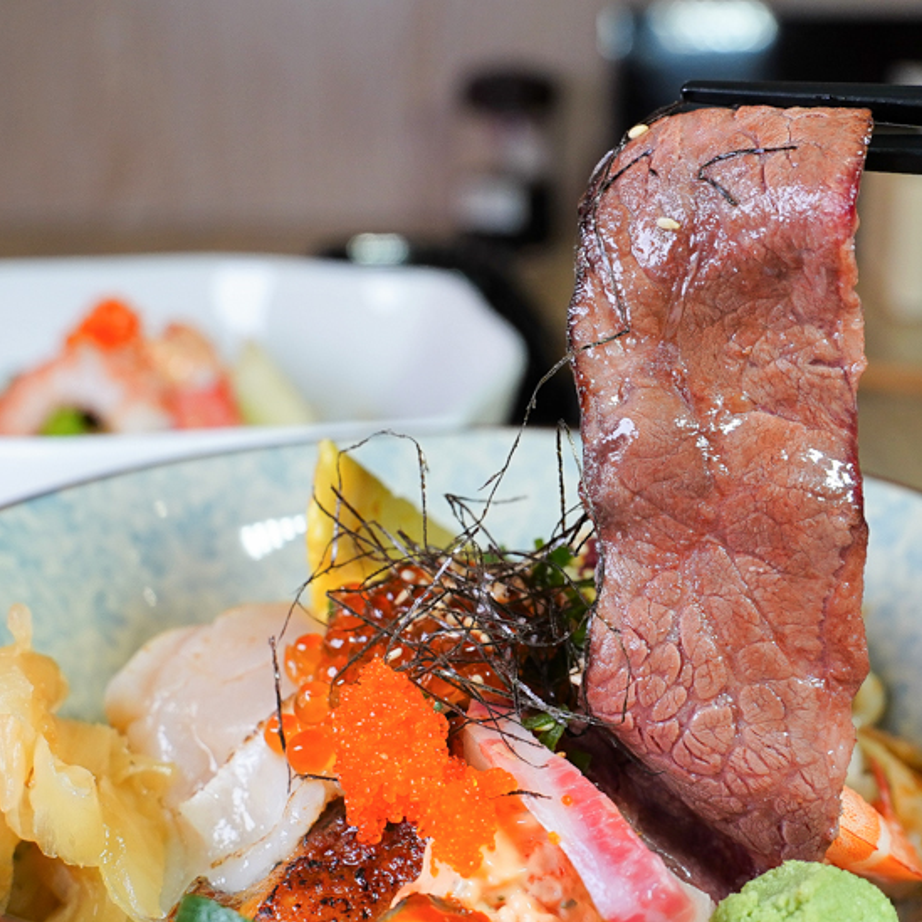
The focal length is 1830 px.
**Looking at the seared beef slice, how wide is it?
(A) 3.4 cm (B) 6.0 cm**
A

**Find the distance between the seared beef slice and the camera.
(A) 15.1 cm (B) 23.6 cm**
B

